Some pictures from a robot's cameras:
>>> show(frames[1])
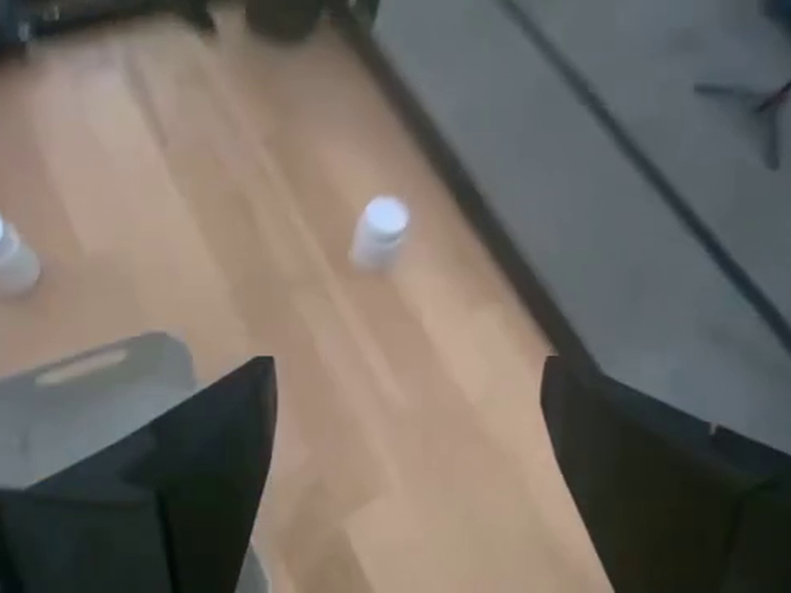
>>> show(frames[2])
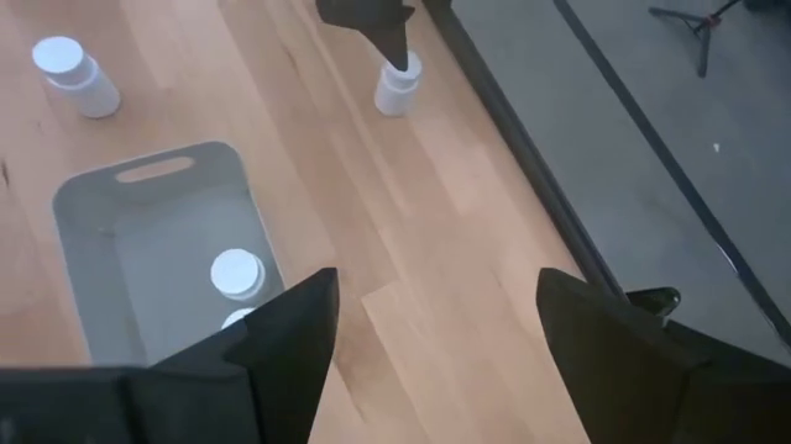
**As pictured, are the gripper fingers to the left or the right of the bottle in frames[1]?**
Right.

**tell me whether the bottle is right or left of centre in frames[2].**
Left.

